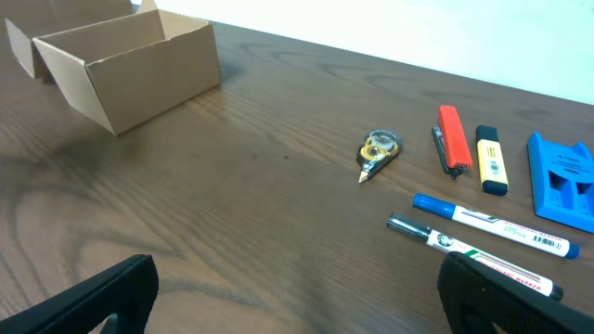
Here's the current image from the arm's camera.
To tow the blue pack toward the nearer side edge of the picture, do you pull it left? No
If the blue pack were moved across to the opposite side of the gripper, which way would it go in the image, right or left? Left
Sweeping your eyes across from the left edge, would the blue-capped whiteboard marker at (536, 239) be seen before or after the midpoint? After
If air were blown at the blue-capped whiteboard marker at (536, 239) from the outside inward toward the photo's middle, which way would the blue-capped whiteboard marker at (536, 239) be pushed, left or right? Left
